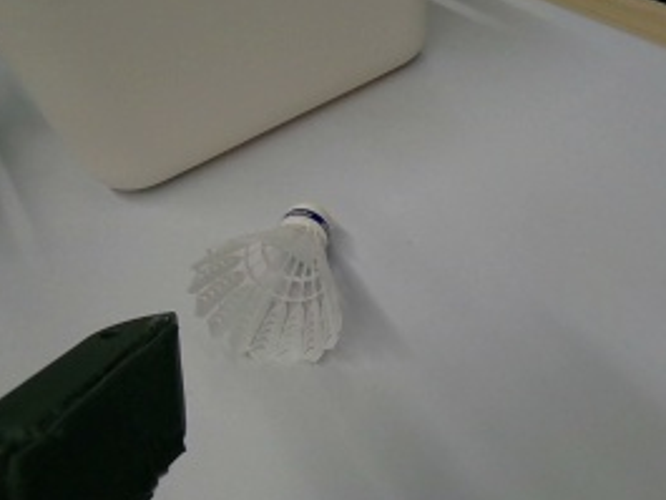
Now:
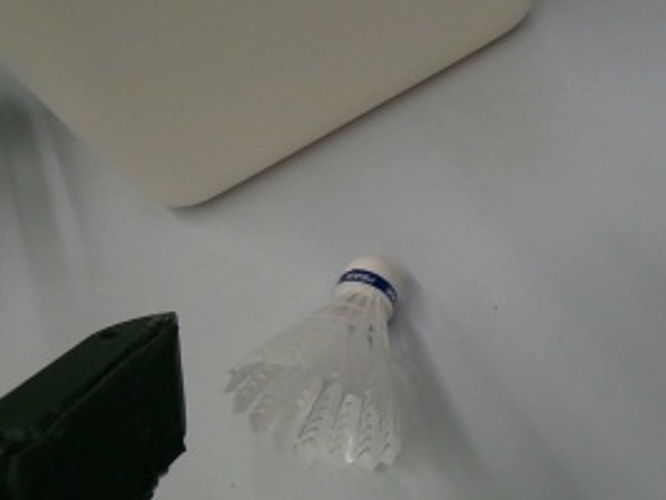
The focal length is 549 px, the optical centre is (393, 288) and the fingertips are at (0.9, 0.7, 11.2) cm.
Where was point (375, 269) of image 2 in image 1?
[312, 208]
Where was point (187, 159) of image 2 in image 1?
[144, 139]
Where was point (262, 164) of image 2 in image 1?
[208, 153]
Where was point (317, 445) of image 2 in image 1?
[267, 352]
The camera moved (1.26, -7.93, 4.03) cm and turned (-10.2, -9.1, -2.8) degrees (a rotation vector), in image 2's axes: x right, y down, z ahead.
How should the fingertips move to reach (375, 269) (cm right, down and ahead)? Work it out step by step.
In image 1: (312, 208)
Lens distortion: small
With the camera's turn undone = (312, 208) rotated by (10.2, 9.1, 2.8) degrees = (405, 104)
Disparity in y = 104 - 269 = -165 px
Pixels from centre = 104 - 288 = -184 px
Depth = (focal length · move down - pixels from centre · move ahead) / disparity = (549 · (-7.93) - (-184) · 4.03) / (-165) = (-4353.57 - (-741.52)) / (-165) = -3612.05 / (-165) = 21.9 cm
Right of the camera = (x - centre x) · depth / focal length = (375 - 393) · 21.9 / 549 = -0.7 cm
Down from the camera = (y - centre y) · depth / focal length = (269 - 288) · 21.9 / 549 = -0.8 cm
From the fingertips = (right, down, depth) - fingertips = (-0.7, -0.8, 21.9) - (0.9, 0.7, 11.2) = (-1.6, -1.5, 10.7) cm
Between the fingers? no
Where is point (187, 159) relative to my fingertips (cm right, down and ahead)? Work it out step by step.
In image 1: (144, 139)
Lens distortion: small
With the camera's turn undone = (144, 139) rotated by (10.2, 9.1, 2.8) degrees = (240, 29)
Disparity in y = 29 - 159 = -130 px
Pixels from centre = 29 - 288 = -259 px
Depth = (focal length · move down - pixels from centre · move ahead) / disparity = (549 · (-7.93) - (-259) · 4.03) / (-130) = (-4353.57 - (-1043.77)) / (-130) = -3309.8 / (-130) = 25.5 cm
Right of the camera = (x - centre x) · depth / focal length = (187 - 393) · 25.5 / 549 = -9.6 cm
Down from the camera = (y - centre y) · depth / focal length = (159 - 288) · 25.5 / 549 = -6.0 cm
From the fingertips = (right, down, depth) - fingertips = (-9.6, -6.0, 25.5) - (0.9, 0.7, 11.2) = (-10.5, -6.7, 14.3) cm
Between the fingers? no
